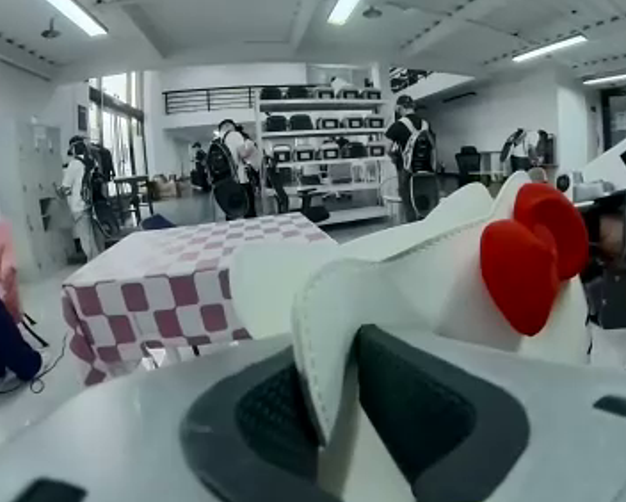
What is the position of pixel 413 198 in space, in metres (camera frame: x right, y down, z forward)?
(1.004, -0.506, 2.529)

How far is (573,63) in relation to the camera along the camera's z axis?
317.1 cm

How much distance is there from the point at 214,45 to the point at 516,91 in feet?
20.100

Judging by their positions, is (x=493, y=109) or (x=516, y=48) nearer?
(x=516, y=48)

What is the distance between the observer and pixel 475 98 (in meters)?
4.940

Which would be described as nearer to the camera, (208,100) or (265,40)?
(265,40)

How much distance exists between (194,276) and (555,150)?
662.5 centimetres

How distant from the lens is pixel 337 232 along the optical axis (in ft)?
13.387

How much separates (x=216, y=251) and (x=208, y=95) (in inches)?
290.54

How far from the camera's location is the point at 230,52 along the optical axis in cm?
331.4

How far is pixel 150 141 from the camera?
6.548m

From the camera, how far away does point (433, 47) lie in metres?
3.463

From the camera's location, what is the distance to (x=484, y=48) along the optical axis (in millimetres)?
3304

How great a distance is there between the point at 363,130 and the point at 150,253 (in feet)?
11.801

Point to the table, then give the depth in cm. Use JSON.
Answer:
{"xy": [176, 296], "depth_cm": 71.2}

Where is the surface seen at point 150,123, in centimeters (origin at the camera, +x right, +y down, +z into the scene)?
(-459.6, -329.8, 636.3)

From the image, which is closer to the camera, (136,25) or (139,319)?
(139,319)

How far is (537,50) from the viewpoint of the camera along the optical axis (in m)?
2.443
